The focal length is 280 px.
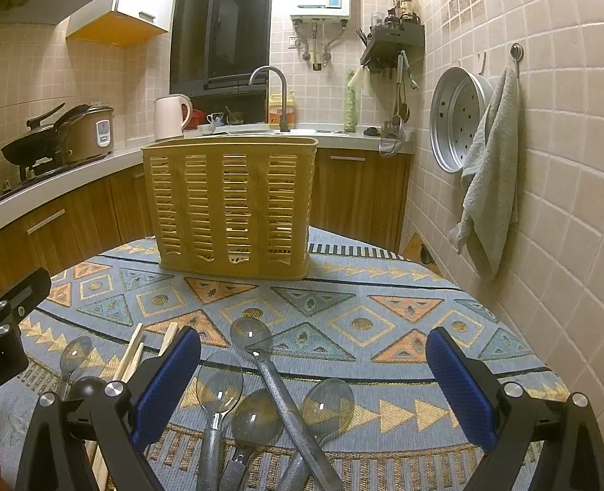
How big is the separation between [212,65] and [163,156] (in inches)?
68.03

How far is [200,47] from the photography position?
1.445 metres

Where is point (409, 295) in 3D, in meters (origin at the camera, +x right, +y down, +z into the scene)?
(0.118, 0.054, 0.285)

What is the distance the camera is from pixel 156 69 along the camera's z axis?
1.325 meters

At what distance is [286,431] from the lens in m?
0.147

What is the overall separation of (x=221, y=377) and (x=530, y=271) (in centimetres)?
47.9

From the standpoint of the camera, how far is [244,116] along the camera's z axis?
5.355ft

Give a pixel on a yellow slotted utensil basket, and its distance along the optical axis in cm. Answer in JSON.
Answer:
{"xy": [231, 206], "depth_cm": 26.9}

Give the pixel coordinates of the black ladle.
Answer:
(86, 387)

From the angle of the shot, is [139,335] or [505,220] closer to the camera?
[139,335]

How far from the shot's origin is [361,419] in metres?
0.156

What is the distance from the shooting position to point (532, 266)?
0.348 m

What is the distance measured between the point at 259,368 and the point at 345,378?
0.065 meters

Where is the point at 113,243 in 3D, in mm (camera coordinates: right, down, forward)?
(-638, -14, 785)

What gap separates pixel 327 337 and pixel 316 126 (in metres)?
1.550

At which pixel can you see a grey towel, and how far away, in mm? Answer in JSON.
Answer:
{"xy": [491, 174], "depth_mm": 386}

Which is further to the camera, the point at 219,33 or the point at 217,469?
the point at 219,33

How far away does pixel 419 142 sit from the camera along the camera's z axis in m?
0.945

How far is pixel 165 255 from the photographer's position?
0.307m

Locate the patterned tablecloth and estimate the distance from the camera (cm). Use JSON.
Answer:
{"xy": [384, 323], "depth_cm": 24.4}

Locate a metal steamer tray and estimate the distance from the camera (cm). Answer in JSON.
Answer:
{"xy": [457, 120], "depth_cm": 60.3}

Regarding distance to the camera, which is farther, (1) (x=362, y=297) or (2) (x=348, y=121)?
(2) (x=348, y=121)
